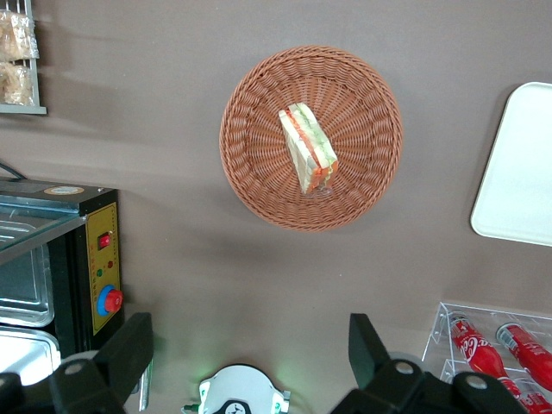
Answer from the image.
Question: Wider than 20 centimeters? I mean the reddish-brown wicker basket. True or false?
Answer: True.

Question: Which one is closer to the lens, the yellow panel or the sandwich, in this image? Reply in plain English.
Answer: The sandwich is closest.

